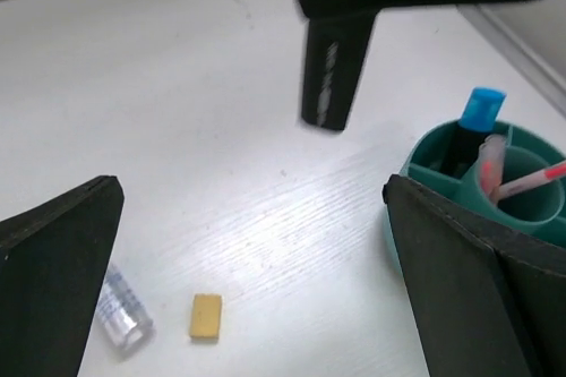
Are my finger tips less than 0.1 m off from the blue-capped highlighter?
No.
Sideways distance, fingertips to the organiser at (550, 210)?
Right by 0.206 m.
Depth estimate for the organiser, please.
0.313 m.
